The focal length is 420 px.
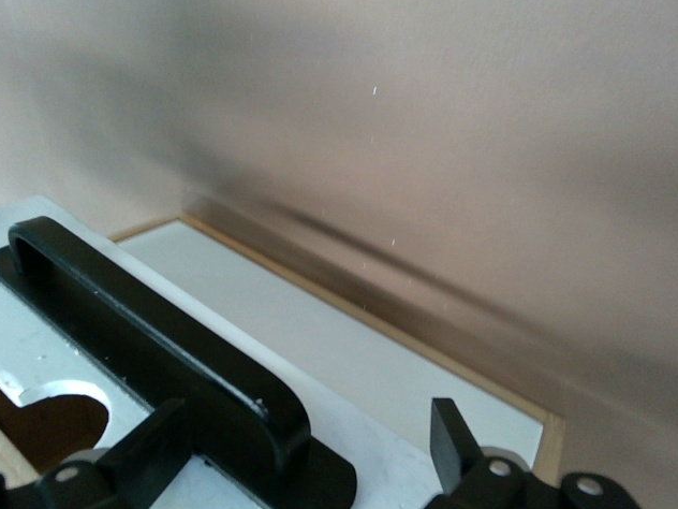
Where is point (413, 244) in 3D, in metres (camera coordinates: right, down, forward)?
(0.045, -0.006, 0.252)

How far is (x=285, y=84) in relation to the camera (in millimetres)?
261

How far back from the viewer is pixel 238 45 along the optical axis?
0.886 ft

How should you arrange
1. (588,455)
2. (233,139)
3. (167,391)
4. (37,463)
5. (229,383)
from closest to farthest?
1. (229,383)
2. (167,391)
3. (37,463)
4. (588,455)
5. (233,139)

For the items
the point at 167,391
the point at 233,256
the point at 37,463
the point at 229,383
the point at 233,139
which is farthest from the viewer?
the point at 233,256

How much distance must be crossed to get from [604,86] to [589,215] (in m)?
0.056

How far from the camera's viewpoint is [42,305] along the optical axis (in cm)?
18.4

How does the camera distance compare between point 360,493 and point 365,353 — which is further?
point 365,353

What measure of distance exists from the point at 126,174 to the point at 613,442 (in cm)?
44.4

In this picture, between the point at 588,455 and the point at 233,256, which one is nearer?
the point at 588,455

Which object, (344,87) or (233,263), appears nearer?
(344,87)

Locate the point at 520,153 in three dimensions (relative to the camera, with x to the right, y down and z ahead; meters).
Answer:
(0.087, -0.048, 0.197)

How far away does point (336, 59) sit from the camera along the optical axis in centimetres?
23.5

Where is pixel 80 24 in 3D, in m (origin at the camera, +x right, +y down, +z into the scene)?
(-0.224, -0.200, 0.358)

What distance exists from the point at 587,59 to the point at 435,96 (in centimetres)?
6.8

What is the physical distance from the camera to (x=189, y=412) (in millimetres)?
154

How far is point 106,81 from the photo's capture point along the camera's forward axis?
36.8 cm

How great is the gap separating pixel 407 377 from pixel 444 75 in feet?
0.558

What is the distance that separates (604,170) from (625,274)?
5.0 cm

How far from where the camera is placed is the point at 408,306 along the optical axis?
0.273 m

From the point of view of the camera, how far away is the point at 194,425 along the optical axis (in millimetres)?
149

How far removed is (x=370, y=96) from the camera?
9.09 inches

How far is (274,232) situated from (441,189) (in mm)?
141
